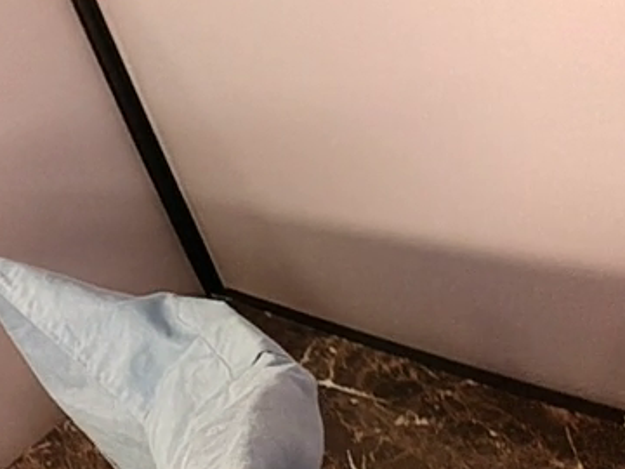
depth from camera for the point at (169, 9)
I need it in m.
0.788 m.
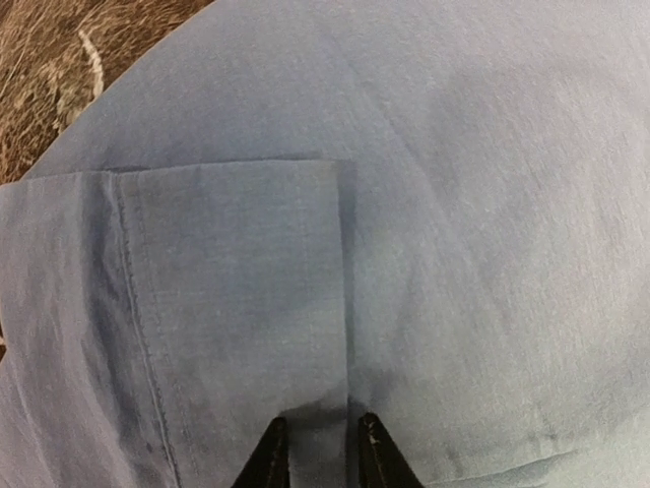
depth from camera for the point at (585, 358)
I need it in m.
0.075 m.
